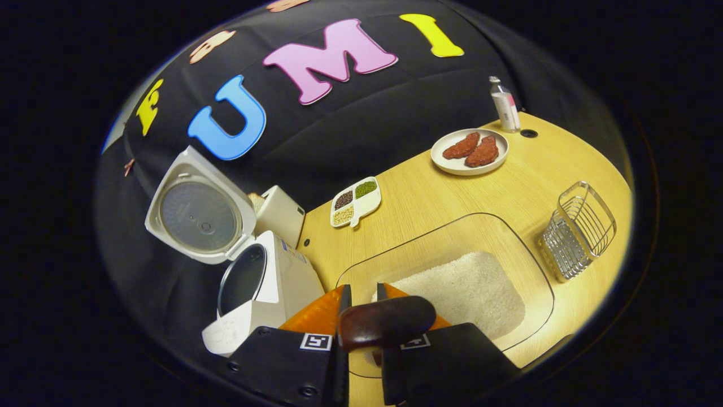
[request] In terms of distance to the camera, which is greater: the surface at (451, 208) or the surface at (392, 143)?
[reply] The surface at (392, 143).
